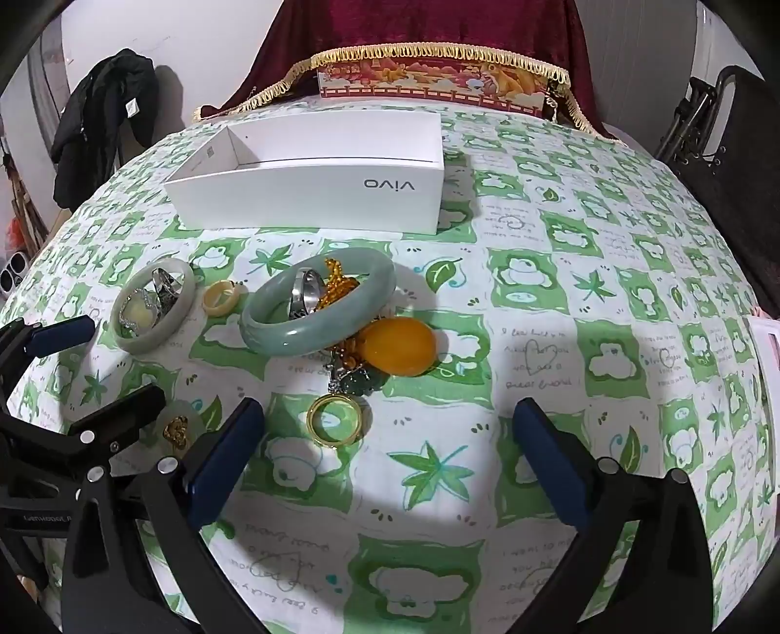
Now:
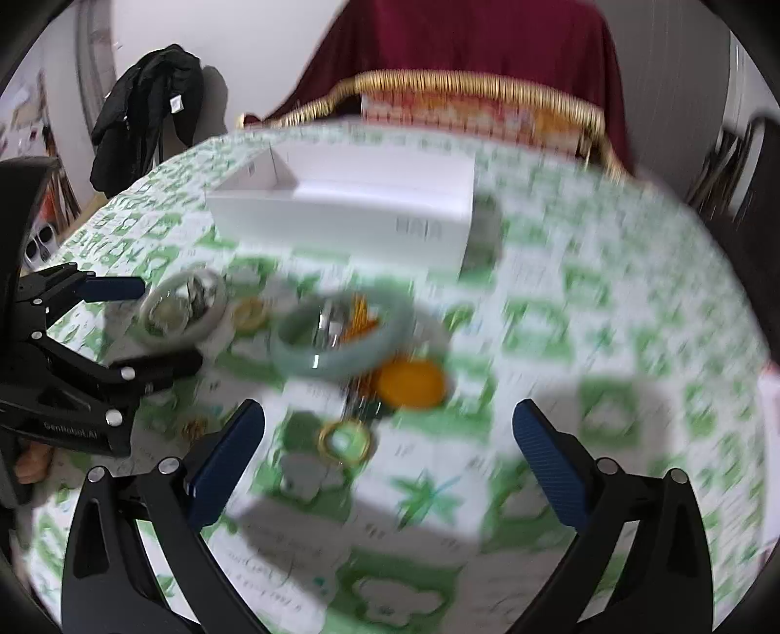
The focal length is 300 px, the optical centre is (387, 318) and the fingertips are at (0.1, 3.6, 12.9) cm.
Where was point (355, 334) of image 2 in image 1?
[331, 301]
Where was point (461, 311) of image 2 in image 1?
[442, 269]
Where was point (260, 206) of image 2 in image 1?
[220, 184]
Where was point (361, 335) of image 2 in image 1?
[338, 300]
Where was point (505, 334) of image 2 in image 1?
[492, 288]
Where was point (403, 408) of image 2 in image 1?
[394, 376]
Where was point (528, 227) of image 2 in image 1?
[502, 180]
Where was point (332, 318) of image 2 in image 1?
[306, 289]
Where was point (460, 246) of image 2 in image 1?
[434, 198]
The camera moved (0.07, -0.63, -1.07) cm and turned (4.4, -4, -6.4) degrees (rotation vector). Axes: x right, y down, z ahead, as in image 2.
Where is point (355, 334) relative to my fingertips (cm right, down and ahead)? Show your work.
Match in image 1: (331, 301)
Lens distortion: small
With the camera's turn undone = (331, 301) rotated by (-4.4, 4, 6.4) degrees = (353, 319)
Parallax in y = 319 - 334 = -15 px
Pixels from centre = 319 - 318 = 1 px
Depth = (focal length × move down - pixels from centre × move ahead) / parallax = (300 × (-0.63) - 1 × (-1.07)) / (-15) = (-189 - (-1.07)) / (-15) = -187.93 / (-15) = 12.5 cm
Right of the camera = (x - centre x) × depth / focal length = (355 - 387) × 12.5 / 300 = -1.3 cm
Down from the camera = (y - centre y) × depth / focal length = (334 - 318) × 12.5 / 300 = 0.7 cm
From the fingertips = (right, down, depth) - fingertips = (-1.3, 0.7, 12.5) - (0.1, 3.6, 12.9) = (-1.4, -2.9, -0.4) cm
Would the fingertips close on that exact spot? no
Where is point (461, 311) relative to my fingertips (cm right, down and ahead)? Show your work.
Match in image 1: (442, 269)
Lens distortion: small
With the camera's turn undone = (442, 269) rotated by (-4.4, 4, 6.4) degrees = (467, 299)
Parallax in y = 299 - 311 = -12 px
Pixels from centre = 299 - 318 = -19 px
Depth = (focal length × move down - pixels from centre × move ahead) / parallax = (300 × (-0.63) - (-19) × (-1.07)) / (-12) = (-189 - 20.33) / (-12) = -209.33 / (-12) = 17.4 cm
Right of the camera = (x - centre x) × depth / focal length = (461 - 387) × 17.4 / 300 = 4.3 cm
Down from the camera = (y - centre y) × depth / focal length = (311 - 318) × 17.4 / 300 = -0.4 cm
From the fingertips = (right, down, depth) - fingertips = (4.3, -0.4, 17.4) - (0.1, 3.6, 12.9) = (4.2, -4.0, 4.5) cm
Would the fingertips close on that exact spot? no
